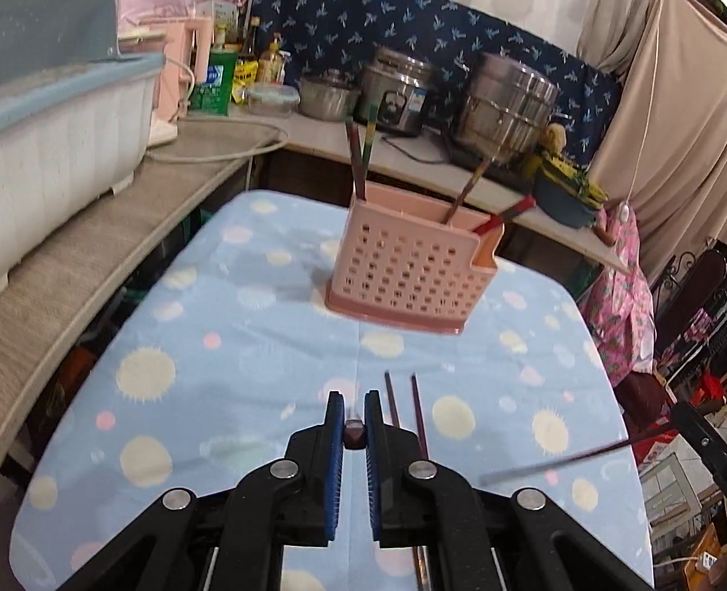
What's the camera depth reading for the spot at column 301, row 253? (in centimeters) Leave out the unit.
Answer:
49.2
How far from the camera would you say the spot at column 306, row 370 is? (in centimeters) Leave out the unit.
Answer:
35.0
If I'm looking through this camera, how far away is the spot at column 343, row 327? (in centimeters) Leave out the unit.
Answer:
40.7
the camera and the spot at column 186, row 326 more than 15 cm apart?
Answer:
Yes
